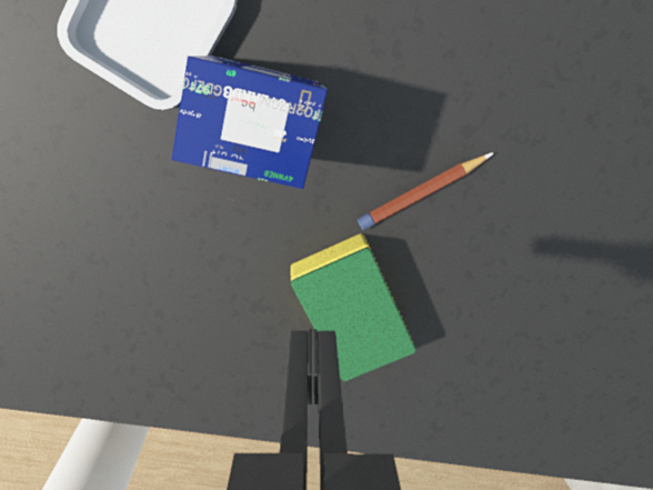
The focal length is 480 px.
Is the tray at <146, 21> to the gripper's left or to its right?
Left.
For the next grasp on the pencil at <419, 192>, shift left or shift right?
Right.
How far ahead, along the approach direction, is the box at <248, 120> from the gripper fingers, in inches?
Roughly 3.1 inches.
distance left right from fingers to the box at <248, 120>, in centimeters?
3.3 centimeters left.
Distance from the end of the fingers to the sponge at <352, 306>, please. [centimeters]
Roughly 15.5 centimeters.
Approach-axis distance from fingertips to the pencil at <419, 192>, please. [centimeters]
Roughly 16.5 centimeters.
